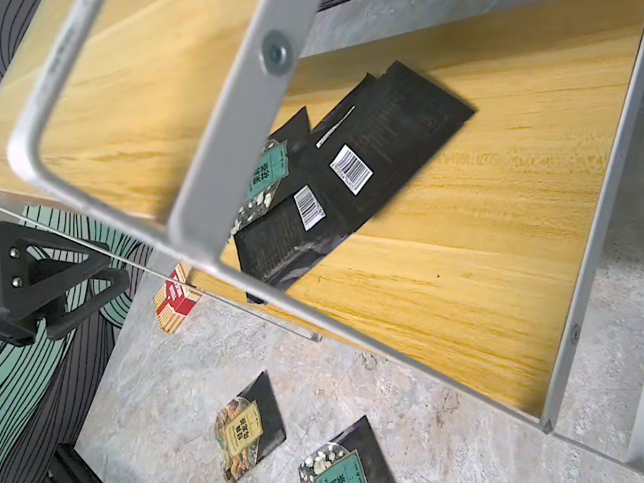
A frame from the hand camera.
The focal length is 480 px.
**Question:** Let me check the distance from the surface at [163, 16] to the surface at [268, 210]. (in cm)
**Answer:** Best guess: 22.4 centimeters.

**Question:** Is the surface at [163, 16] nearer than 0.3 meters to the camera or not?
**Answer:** yes

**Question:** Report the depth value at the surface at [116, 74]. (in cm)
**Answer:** About 12.4 centimeters from the camera.

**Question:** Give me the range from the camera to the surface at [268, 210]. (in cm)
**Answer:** Roughly 33.8 centimeters from the viewpoint.

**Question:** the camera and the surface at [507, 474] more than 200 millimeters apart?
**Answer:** yes

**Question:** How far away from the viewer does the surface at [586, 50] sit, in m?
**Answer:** The surface at [586, 50] sits about 0.239 meters away.

